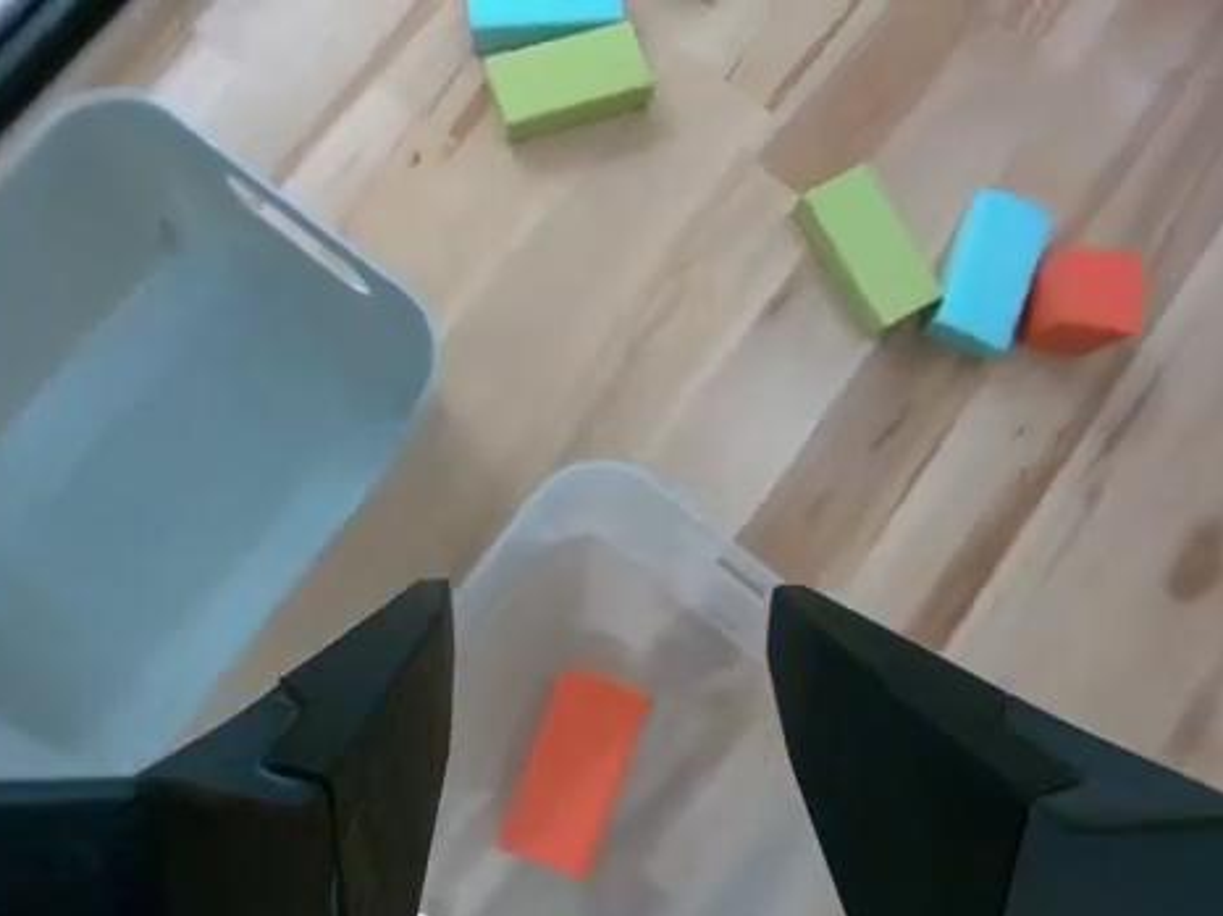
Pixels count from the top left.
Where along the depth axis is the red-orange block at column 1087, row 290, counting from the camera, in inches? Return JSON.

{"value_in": 12.3}

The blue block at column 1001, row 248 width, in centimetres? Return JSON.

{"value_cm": 3.2}

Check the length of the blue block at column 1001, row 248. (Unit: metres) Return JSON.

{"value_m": 0.065}

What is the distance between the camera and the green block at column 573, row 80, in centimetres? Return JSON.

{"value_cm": 32.9}

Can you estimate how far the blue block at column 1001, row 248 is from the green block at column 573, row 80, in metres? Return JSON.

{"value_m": 0.179}

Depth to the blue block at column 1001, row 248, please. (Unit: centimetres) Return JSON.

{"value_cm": 32.9}

